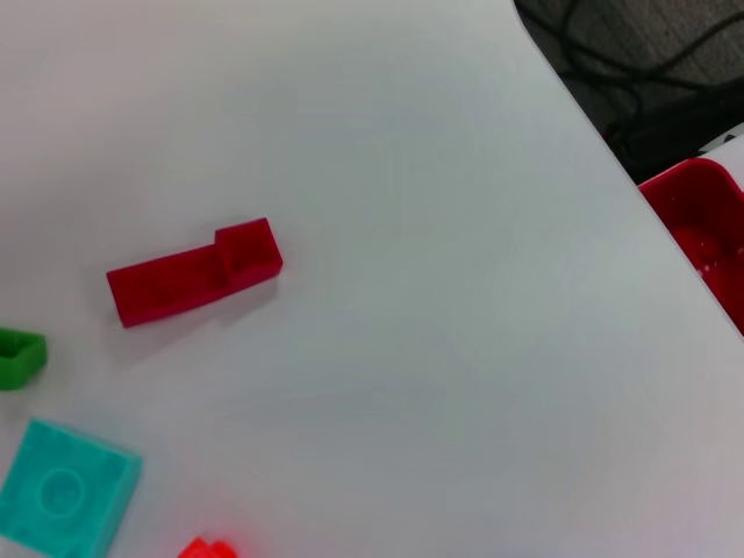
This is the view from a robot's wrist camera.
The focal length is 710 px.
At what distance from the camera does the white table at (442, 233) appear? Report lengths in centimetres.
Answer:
roughly 21.3 centimetres
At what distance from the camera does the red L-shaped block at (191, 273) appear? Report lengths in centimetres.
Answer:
roughly 20.9 centimetres
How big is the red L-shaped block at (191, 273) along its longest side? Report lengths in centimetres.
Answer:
roughly 4.9 centimetres
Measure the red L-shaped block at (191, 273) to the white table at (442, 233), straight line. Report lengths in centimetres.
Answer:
roughly 7.6 centimetres
